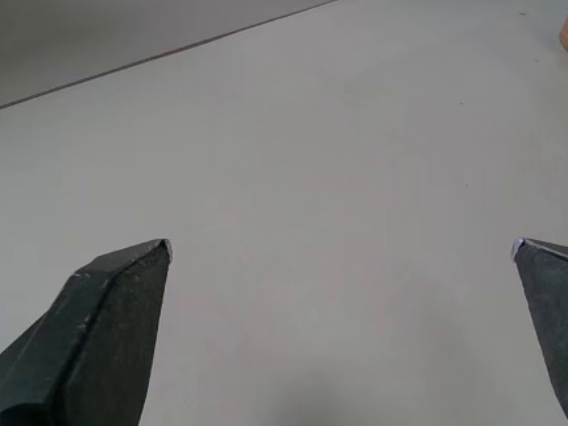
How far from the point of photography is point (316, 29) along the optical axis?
229mm

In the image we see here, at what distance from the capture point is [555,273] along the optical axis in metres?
0.09

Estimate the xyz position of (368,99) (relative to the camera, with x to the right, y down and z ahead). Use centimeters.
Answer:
(3.2, -4.3, 19.9)

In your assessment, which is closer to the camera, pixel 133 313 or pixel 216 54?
pixel 133 313

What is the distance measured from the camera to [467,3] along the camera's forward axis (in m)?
0.25

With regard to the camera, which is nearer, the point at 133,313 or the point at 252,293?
the point at 133,313

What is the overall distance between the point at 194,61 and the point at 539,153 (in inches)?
5.38

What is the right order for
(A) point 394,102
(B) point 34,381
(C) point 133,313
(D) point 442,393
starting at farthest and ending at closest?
1. (A) point 394,102
2. (D) point 442,393
3. (C) point 133,313
4. (B) point 34,381

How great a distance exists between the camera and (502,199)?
6.50 inches

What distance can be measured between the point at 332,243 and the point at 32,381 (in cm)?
10.1

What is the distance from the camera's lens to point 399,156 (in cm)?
17.9

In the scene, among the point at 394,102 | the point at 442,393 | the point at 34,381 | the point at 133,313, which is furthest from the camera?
the point at 394,102

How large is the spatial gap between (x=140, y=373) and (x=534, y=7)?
25.4cm

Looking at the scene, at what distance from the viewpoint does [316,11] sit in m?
0.24

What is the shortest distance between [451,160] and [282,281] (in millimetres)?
77

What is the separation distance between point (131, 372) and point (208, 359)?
1.86 inches

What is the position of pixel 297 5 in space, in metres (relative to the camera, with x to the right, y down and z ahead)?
(0.006, -0.095, 0.242)

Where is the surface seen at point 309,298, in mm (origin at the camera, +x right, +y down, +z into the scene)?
(7, 23, 138)

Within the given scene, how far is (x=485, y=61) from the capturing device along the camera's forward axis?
218 mm

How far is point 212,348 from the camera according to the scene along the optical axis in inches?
4.98

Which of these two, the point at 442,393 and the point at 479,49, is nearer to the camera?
the point at 442,393

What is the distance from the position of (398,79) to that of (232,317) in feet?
0.41

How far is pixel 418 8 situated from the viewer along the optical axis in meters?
0.24
